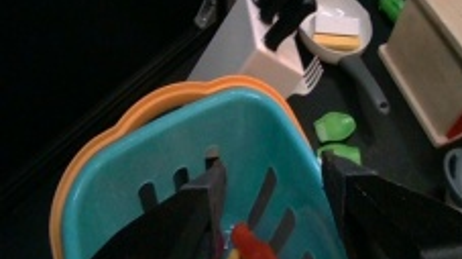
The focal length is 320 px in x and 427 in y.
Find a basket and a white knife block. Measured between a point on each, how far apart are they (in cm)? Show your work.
Basket: pixel (253, 137), depth ≈ 27.6 cm
White knife block: pixel (237, 45), depth ≈ 31.4 cm
Gap in the image plane ≈ 6.8 cm
Depth gap = 31.4 − 27.6 = 3.8 cm
Distance = √(gap in the image plane² + depth gap²) = √(6.8² + 3.8²) = 7.8 cm
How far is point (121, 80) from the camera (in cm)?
39.3
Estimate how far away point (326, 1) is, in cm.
51.3
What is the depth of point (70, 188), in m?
0.21
